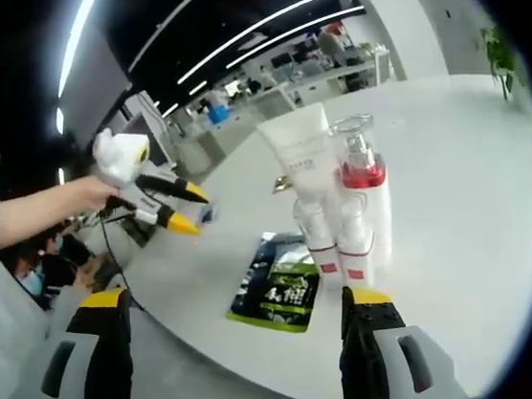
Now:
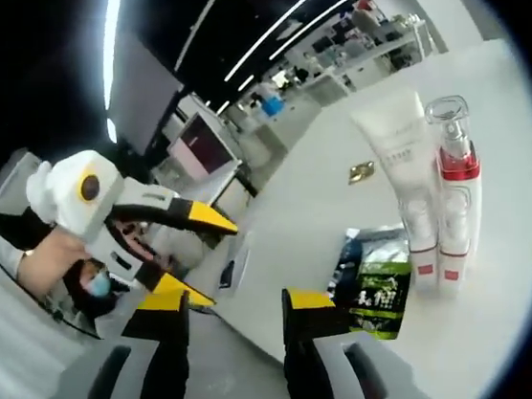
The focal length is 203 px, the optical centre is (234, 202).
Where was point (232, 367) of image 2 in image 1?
[157, 359]
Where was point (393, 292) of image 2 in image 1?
[303, 289]
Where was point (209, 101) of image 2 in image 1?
[158, 102]
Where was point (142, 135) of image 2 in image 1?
[86, 129]
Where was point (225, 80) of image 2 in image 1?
[178, 83]
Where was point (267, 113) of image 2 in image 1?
[212, 120]
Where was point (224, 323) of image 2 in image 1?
[150, 317]
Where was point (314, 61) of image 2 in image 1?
[269, 75]
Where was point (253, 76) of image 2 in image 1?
[206, 82]
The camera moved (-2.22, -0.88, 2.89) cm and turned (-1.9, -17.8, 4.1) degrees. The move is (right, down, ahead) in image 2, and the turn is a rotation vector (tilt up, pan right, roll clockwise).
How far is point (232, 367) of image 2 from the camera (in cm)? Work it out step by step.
Match in image 1: (157, 359)
Lens distortion: too large to triangulate
Estimated depth: about 23.2 cm
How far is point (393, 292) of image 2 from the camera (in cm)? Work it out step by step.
Match in image 1: (303, 289)
Lens distortion: too large to triangulate
Estimated depth: about 15.7 cm
